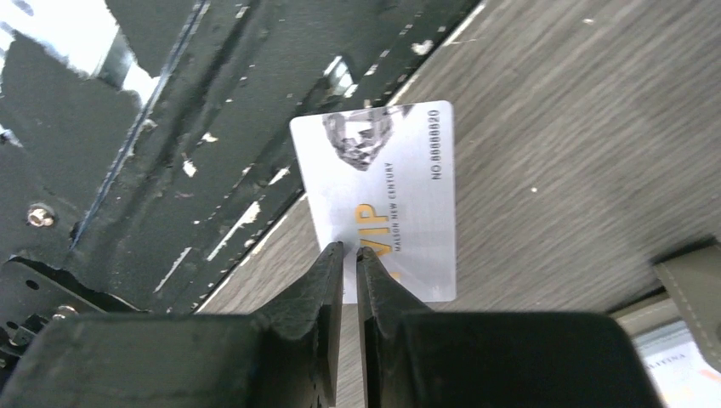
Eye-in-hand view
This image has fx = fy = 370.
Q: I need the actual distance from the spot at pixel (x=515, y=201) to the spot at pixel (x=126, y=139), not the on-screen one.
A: 14.4 centimeters
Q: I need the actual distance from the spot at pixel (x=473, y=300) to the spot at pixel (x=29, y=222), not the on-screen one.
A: 19.4 centimeters
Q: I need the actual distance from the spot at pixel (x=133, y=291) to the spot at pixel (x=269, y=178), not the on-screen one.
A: 10.1 centimeters
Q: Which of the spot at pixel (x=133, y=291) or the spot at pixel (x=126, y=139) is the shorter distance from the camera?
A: The spot at pixel (x=126, y=139)
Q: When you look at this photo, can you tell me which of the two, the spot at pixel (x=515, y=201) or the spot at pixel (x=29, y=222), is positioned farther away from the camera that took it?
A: The spot at pixel (x=29, y=222)
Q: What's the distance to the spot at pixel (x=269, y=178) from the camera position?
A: 13.9 centimeters
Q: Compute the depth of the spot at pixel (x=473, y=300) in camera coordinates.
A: 15.6 centimeters
